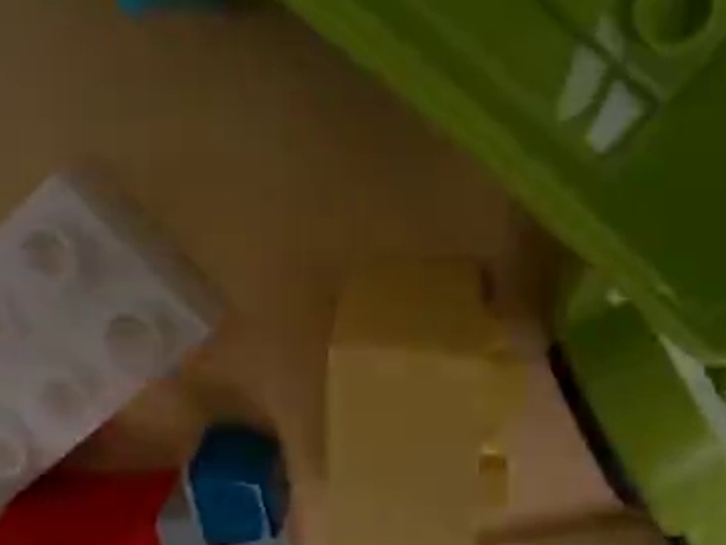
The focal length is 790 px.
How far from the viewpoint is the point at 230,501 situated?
0.404 ft

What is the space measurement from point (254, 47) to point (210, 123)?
0.042 ft

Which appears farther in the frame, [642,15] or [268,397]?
[268,397]

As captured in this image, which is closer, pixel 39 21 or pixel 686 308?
pixel 686 308

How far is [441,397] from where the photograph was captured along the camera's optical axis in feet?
0.31

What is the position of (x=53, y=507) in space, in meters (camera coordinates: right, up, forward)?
(-0.052, -0.040, 0.132)

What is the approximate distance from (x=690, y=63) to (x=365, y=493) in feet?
0.21

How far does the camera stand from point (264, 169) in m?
0.12

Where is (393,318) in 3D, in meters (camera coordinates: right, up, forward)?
(0.004, -0.006, 0.102)

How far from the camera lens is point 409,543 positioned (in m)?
0.10

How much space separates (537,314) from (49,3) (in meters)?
0.08

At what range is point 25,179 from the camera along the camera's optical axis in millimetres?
122

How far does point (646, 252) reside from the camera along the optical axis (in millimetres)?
79

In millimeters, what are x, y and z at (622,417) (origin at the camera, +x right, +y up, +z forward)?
(34, -19, 100)

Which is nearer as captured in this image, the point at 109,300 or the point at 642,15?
the point at 642,15

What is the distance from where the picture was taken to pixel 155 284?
0.12m

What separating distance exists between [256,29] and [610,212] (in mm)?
58

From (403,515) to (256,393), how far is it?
3.9 cm

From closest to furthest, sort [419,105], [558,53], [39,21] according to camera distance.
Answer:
[419,105]
[558,53]
[39,21]

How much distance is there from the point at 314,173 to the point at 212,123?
16 mm

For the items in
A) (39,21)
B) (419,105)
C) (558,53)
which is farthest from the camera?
(39,21)

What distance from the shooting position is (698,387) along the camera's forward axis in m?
0.10

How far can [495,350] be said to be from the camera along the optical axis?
0.10 m
